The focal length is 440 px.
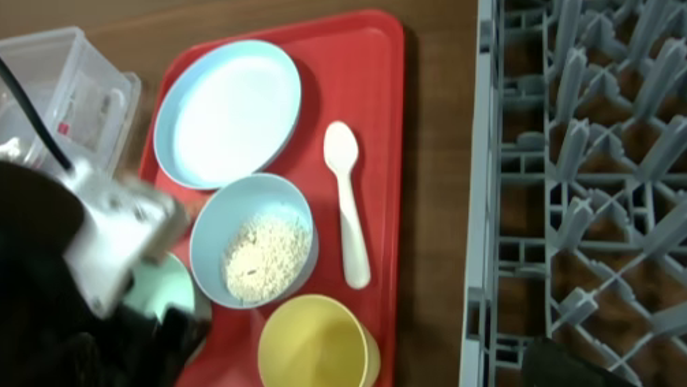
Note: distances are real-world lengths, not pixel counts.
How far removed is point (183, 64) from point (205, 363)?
1.169 feet

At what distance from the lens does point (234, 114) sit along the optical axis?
0.492 m

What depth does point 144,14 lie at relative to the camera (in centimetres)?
62.6

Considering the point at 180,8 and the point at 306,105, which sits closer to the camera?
the point at 306,105

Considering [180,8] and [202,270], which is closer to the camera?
[202,270]

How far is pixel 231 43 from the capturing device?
52.2 centimetres

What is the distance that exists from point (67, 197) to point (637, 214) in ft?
1.169

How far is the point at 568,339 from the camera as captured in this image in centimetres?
31.5

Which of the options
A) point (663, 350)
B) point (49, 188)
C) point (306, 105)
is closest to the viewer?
point (49, 188)

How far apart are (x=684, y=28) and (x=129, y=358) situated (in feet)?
1.496

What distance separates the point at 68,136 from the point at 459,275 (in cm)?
43.0

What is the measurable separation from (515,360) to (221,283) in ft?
0.806

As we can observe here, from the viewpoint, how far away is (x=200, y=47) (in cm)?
53.7

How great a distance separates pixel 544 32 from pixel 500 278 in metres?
0.216

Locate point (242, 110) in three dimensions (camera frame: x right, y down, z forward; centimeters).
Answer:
(-11.4, -9.3, 49.1)

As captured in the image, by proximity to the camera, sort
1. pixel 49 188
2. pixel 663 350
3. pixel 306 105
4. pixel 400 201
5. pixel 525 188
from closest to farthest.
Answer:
pixel 49 188
pixel 663 350
pixel 525 188
pixel 400 201
pixel 306 105

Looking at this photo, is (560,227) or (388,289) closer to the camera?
(560,227)

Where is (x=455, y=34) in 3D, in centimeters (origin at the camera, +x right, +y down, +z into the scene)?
(11.0, -15.7, 44.6)

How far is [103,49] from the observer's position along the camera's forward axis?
0.630 m

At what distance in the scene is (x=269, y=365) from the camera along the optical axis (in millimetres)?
299

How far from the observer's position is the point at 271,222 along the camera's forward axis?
1.351 feet

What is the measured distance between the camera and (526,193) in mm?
364

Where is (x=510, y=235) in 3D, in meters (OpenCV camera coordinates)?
(0.129, 0.033, 0.354)
